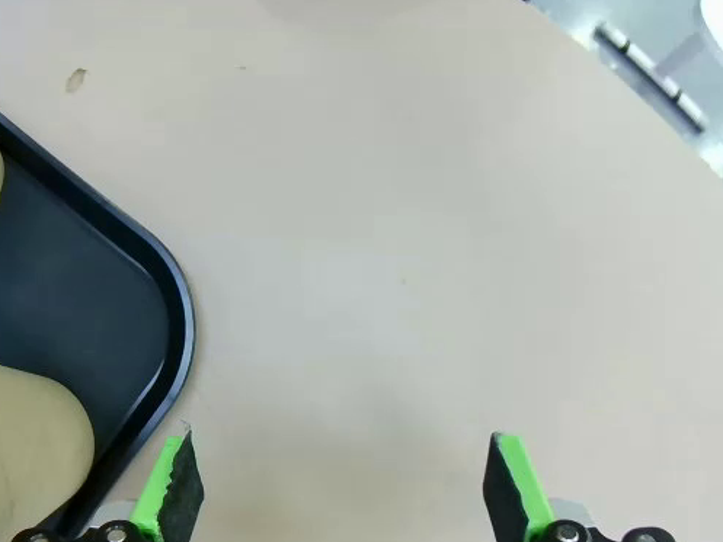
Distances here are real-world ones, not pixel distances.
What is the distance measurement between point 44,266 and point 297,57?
17.9 centimetres

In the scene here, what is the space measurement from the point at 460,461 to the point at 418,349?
6.2 cm

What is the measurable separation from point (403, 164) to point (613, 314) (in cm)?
15.0

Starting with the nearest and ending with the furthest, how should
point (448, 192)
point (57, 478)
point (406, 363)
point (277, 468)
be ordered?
point (57, 478) < point (277, 468) < point (406, 363) < point (448, 192)

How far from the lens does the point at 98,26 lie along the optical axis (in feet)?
0.882

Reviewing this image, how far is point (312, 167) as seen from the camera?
0.894 feet

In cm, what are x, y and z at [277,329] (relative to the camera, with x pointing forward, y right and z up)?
(25.2, -4.1, -2.8)

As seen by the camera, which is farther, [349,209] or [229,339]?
[349,209]

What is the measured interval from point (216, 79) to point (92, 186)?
3.54 inches

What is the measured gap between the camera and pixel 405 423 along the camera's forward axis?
25.3 cm

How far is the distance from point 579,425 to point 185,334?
214mm

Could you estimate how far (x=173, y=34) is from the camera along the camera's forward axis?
27.6cm

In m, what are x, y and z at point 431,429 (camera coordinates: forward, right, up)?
(0.255, 0.035, -0.079)

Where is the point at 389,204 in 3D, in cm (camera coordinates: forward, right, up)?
(27.6, 1.5, 3.5)

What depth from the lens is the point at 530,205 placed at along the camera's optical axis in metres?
0.293

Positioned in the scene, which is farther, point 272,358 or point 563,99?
point 563,99

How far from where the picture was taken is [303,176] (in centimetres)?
27.1

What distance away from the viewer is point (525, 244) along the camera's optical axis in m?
0.287

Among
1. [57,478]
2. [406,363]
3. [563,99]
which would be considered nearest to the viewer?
[57,478]

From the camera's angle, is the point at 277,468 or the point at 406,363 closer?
the point at 277,468

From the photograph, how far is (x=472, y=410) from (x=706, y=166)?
10.41 inches

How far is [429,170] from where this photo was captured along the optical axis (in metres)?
0.285

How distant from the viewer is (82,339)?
229mm
